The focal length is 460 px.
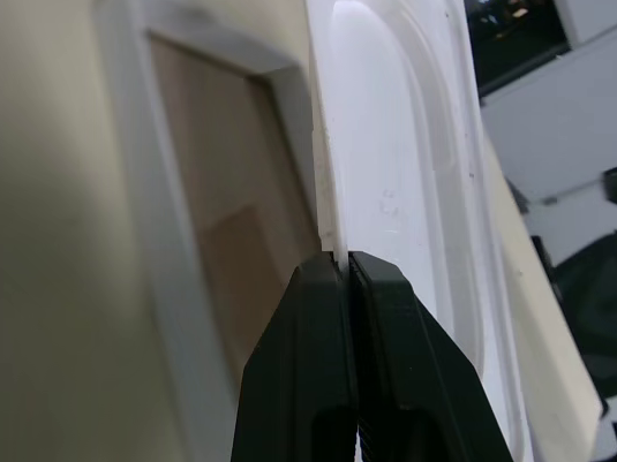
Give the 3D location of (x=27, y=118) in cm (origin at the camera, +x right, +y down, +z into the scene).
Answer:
(-7.5, -3.0, 11.8)

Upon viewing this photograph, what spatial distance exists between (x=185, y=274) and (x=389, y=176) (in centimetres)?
7.4

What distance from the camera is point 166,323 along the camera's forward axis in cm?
12.9

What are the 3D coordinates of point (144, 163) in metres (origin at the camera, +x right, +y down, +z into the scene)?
(-0.052, -0.022, 0.142)

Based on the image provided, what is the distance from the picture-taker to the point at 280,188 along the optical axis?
0.200 metres

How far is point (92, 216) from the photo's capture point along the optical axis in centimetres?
12.3

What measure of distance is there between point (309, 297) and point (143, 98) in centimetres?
10.8

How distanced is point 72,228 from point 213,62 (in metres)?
0.104

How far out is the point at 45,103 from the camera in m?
0.124

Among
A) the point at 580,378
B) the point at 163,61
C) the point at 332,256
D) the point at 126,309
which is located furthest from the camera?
the point at 580,378

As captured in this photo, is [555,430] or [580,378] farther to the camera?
[580,378]

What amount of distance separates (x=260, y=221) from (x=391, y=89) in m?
0.070

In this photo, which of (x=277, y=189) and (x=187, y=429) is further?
(x=277, y=189)

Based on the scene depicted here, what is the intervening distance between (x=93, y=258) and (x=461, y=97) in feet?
0.505

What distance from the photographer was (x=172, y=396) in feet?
0.402

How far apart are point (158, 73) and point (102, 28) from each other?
23mm

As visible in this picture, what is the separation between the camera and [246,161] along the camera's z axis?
186 mm

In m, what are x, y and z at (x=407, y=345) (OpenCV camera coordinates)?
(0.015, 0.017, 0.067)

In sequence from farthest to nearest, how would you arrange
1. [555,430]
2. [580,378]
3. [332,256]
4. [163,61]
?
[580,378] > [555,430] > [163,61] > [332,256]

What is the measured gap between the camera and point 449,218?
0.173m

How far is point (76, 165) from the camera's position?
0.125 meters

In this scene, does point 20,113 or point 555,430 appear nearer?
point 20,113

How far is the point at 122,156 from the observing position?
0.138 meters
